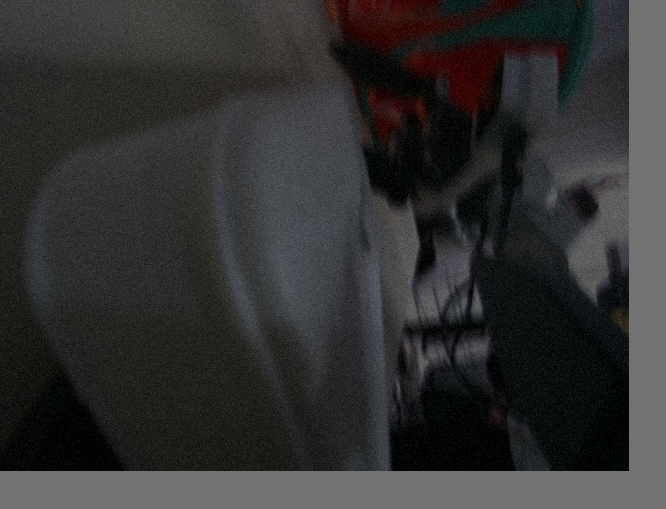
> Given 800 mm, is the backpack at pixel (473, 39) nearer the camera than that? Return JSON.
{"result": true}
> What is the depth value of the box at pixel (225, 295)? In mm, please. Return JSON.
{"result_mm": 64}
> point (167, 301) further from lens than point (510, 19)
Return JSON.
{"result": false}
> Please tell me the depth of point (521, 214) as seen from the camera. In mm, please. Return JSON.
{"result_mm": 274}
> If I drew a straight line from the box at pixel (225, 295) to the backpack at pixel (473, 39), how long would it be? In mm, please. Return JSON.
{"result_mm": 390}
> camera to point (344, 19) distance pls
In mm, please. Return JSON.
{"result_mm": 406}
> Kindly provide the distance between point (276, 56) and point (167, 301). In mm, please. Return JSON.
{"result_mm": 178}
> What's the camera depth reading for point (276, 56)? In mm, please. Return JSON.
{"result_mm": 206}
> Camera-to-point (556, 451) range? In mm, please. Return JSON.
{"result_mm": 70}
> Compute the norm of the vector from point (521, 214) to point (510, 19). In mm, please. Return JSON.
{"result_mm": 200}
